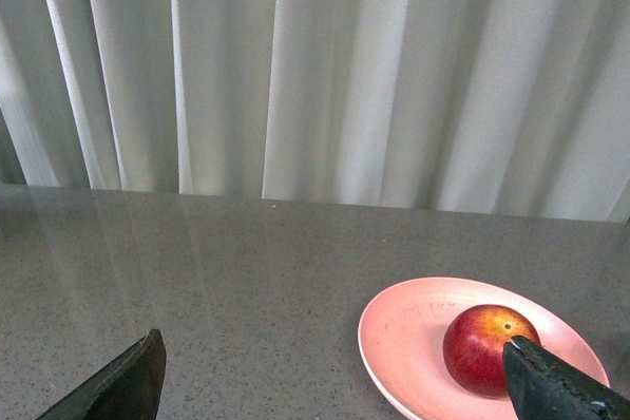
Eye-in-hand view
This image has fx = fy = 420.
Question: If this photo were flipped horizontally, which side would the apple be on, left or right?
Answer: left

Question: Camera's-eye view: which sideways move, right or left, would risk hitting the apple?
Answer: right

